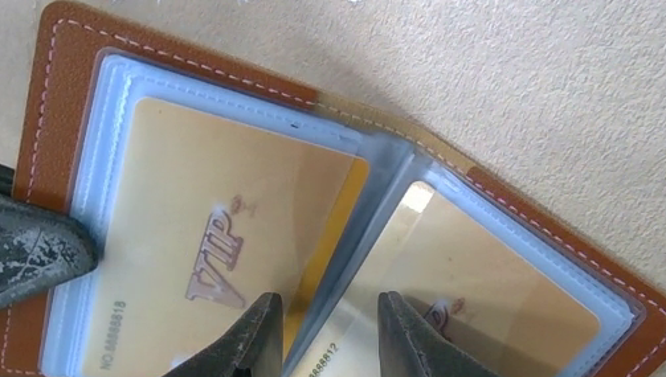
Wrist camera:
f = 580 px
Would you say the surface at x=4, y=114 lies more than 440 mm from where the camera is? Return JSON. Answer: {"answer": false}
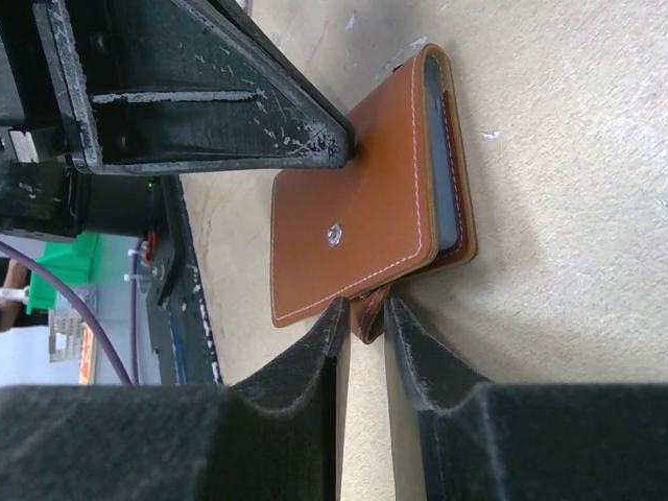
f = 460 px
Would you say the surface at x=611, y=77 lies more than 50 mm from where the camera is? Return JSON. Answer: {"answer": true}
